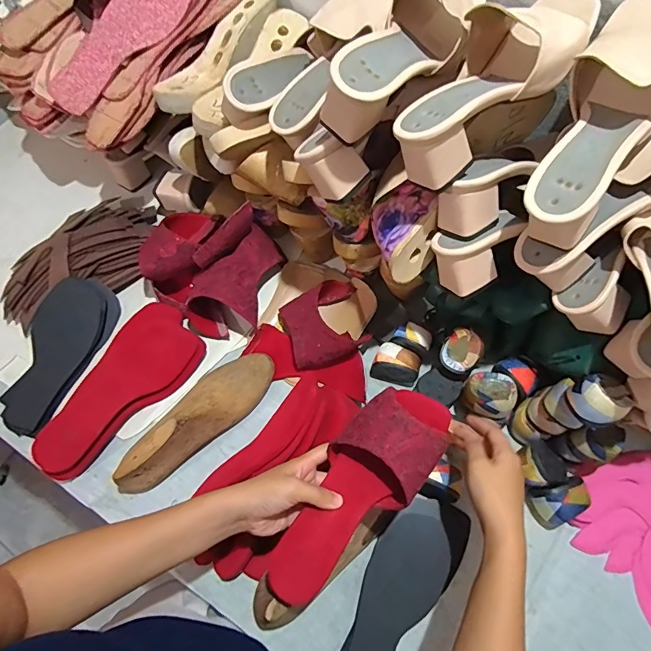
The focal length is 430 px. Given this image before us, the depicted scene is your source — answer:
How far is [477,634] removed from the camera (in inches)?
13.79

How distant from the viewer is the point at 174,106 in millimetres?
584

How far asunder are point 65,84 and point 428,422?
0.657 meters

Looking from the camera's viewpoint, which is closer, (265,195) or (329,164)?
(329,164)

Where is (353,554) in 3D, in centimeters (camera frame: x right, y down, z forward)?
(3.2, 26.4, 50.2)

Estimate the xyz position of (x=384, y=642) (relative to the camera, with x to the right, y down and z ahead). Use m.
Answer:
(0.066, 0.353, 0.485)

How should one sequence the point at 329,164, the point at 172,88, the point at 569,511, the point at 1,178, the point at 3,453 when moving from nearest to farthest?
the point at 329,164
the point at 569,511
the point at 172,88
the point at 1,178
the point at 3,453

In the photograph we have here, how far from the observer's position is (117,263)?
2.196ft

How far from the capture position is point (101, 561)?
1.233 feet

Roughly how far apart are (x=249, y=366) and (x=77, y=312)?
0.256 meters

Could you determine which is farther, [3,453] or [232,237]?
[3,453]

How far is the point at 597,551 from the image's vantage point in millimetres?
518

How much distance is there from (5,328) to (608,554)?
2.857 ft

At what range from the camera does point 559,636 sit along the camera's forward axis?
483 millimetres

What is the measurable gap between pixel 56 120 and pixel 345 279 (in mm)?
497

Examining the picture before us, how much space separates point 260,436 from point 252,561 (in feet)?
0.478

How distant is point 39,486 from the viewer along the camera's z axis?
1368 millimetres

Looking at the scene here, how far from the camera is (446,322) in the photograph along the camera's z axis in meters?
0.603

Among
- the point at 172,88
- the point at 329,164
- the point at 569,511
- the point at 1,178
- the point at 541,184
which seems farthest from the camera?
the point at 1,178

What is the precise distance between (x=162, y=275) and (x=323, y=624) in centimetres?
49.3

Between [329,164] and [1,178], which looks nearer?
[329,164]

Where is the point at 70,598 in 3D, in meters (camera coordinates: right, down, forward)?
(-0.211, 0.226, 0.360)

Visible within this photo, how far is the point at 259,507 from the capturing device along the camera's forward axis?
41.5cm
